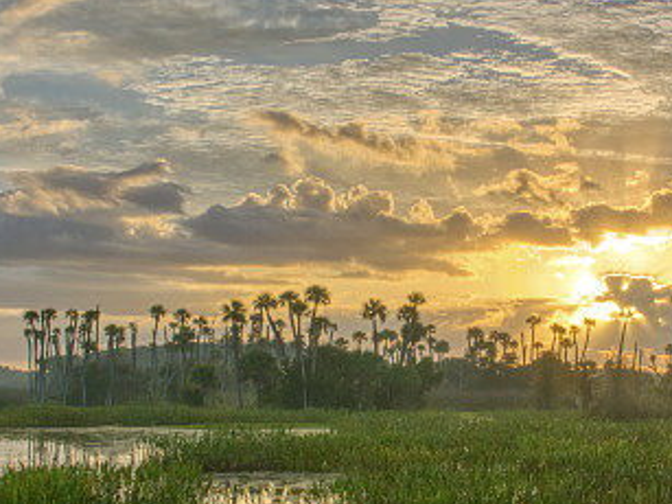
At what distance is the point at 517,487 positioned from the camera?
18331 millimetres

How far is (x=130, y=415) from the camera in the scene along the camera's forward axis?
6372 centimetres

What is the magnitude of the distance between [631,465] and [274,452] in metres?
13.9

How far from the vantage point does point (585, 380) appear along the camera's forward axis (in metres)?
65.7

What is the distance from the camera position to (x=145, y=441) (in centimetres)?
4372

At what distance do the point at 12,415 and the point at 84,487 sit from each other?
147 feet

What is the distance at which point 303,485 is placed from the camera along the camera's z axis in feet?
91.3

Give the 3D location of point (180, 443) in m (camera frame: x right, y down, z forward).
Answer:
(-4.85, 6.07, 33.77)

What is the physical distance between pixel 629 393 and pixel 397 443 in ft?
77.4

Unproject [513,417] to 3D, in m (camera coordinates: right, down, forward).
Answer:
(8.92, 8.33, 52.76)

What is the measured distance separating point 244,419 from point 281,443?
26.4 m

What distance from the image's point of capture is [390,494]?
58.5 ft

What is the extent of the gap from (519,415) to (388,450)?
27991 millimetres

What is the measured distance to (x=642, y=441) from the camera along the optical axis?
95.7 feet

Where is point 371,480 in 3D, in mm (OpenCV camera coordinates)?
(681, 4359, 20094)

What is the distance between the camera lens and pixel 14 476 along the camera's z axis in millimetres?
21002

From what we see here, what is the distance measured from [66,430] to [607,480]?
40.3 m

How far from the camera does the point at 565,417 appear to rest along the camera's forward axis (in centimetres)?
5069
